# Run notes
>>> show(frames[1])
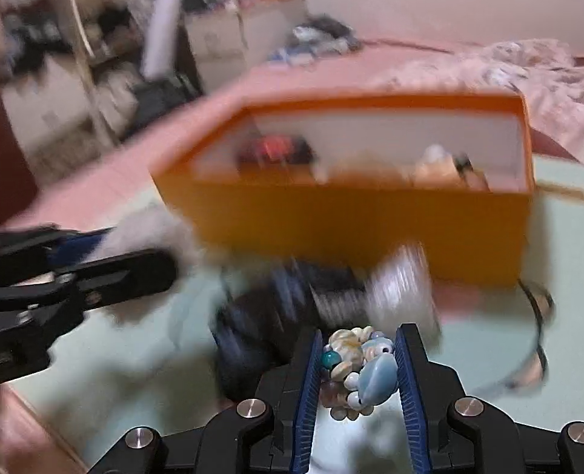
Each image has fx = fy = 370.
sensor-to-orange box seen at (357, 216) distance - 184mm
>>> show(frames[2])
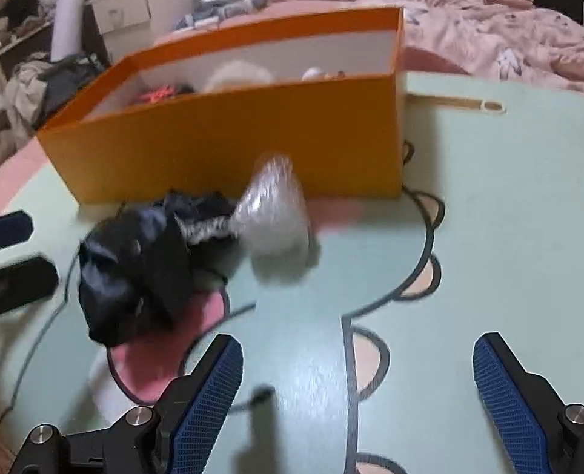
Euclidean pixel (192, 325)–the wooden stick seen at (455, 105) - 218mm
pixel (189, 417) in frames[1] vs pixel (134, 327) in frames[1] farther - Pixel (134, 327) in frames[1]
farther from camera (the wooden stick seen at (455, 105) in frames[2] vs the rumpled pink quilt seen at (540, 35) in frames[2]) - The rumpled pink quilt
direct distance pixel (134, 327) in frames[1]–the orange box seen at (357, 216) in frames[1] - 164mm
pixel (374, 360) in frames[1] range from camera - 102mm
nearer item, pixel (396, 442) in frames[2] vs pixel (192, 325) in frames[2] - Pixel (396, 442) in frames[2]
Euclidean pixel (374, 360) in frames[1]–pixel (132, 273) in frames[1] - 94mm
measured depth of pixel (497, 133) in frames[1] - 232mm
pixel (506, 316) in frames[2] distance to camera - 124mm
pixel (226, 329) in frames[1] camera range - 150mm
